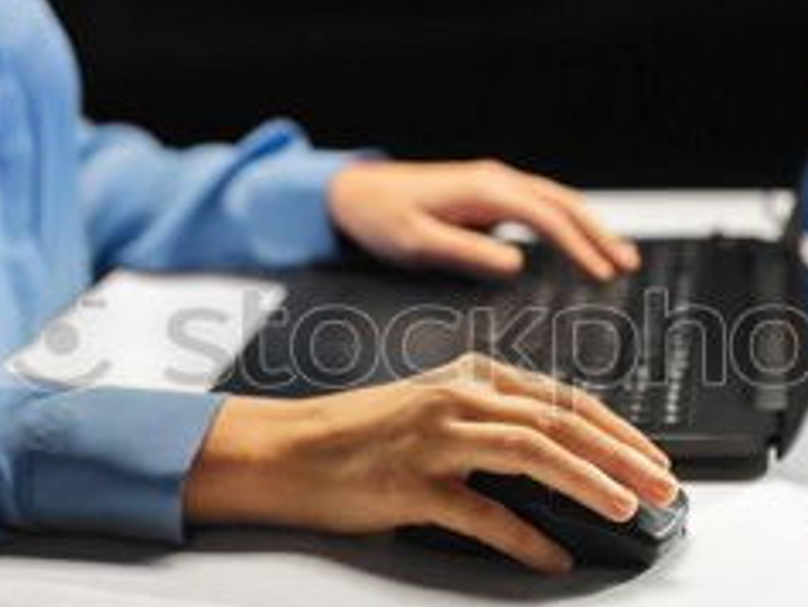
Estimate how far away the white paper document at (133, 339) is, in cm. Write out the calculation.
Endpoints: (14, 365), (285, 289)
Physical size ~ 17.5 cm
Apparent size = sqrt((285 - 14)**2 + (365 - 289)**2) = 281 px
Focal length ~ 2270 px
Distance from the camera = focal length * physical size / apparent size = 2270 * 17.5 / 281 = 141.4 cm
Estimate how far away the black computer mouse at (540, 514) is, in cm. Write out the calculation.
Endpoints: (411, 532), (657, 563)
Physical size ~ 11.0 cm
Apparent size = sqrt((657 - 411)**2 + (563 - 532)**2) = 248 px
Distance from the camera = focal length * physical size / apparent size = 2270 * 11.0 / 248 = 100.7 cm
